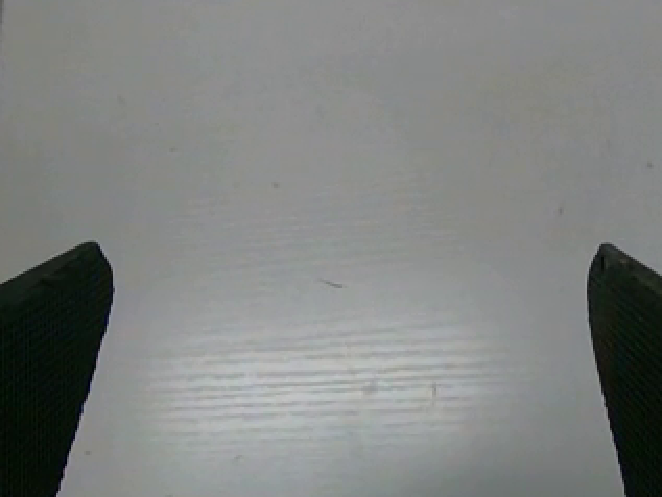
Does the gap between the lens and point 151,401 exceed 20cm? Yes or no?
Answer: yes
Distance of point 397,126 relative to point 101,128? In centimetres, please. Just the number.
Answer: 15.3
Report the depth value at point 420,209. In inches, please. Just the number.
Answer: 15.7
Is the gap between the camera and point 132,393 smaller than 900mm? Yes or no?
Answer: yes
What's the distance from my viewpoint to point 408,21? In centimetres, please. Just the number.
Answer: 42.2
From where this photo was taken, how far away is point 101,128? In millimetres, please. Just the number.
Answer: 426
